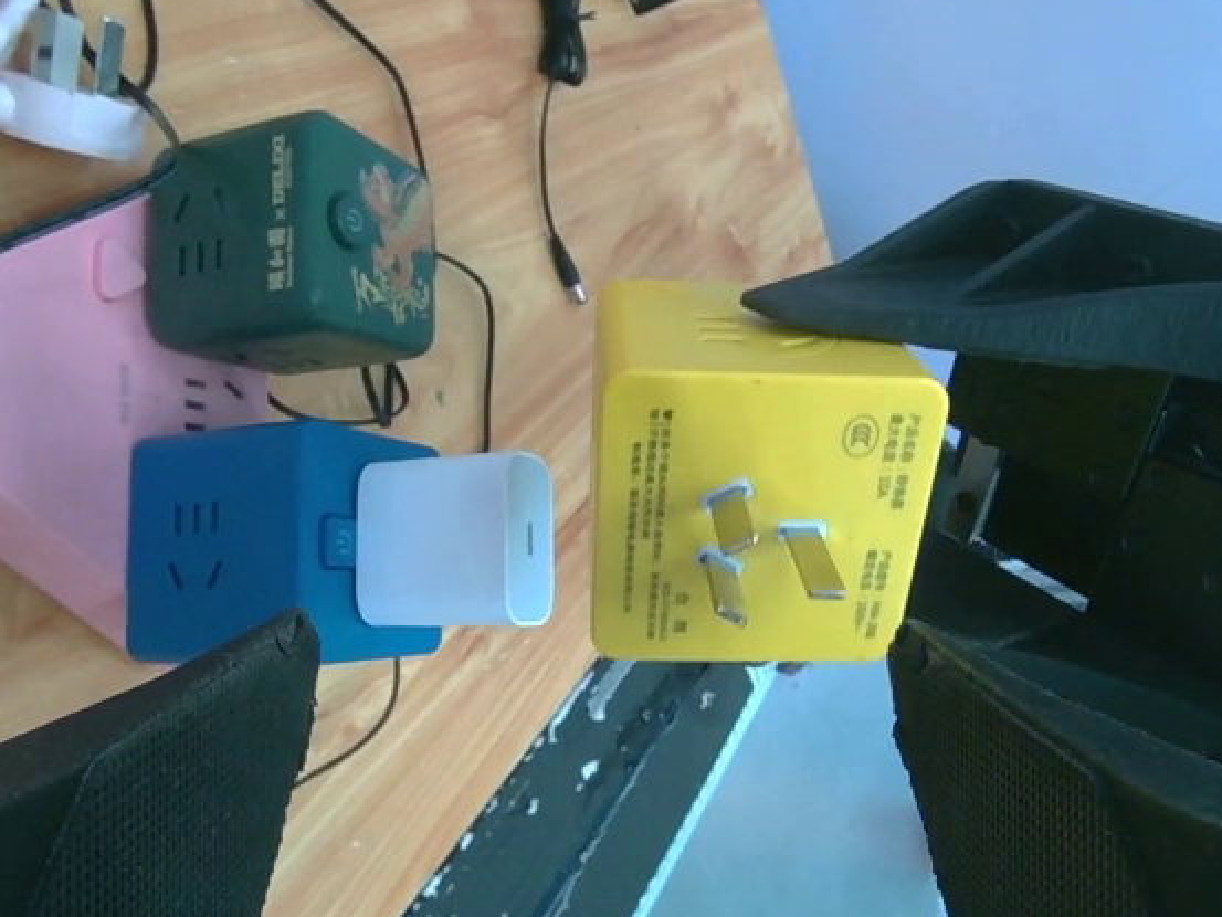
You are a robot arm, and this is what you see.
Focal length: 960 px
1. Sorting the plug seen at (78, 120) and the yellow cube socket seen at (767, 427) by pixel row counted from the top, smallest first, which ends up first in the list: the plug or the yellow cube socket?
The plug
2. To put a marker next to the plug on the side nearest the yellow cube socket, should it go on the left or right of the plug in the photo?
Right
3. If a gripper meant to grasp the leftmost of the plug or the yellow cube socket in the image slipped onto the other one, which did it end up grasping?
The yellow cube socket
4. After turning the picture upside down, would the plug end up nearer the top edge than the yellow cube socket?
No
